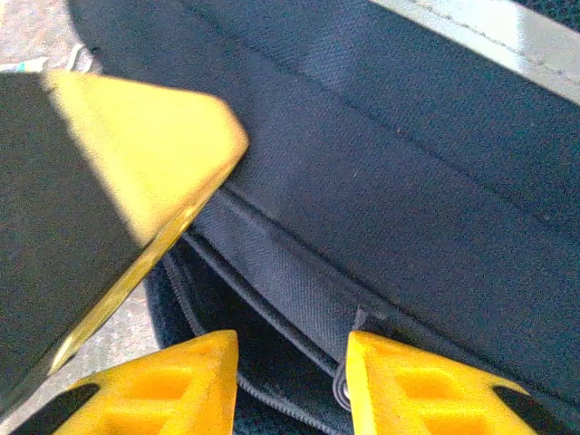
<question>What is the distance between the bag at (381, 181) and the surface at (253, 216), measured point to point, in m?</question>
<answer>0.034m</answer>
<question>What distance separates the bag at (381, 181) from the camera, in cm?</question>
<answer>8.3cm</answer>
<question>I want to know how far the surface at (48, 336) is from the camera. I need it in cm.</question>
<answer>5.9cm</answer>
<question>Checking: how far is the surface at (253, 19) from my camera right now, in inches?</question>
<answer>3.6in</answer>
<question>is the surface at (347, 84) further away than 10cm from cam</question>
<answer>no</answer>
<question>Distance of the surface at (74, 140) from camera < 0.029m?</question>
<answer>no</answer>
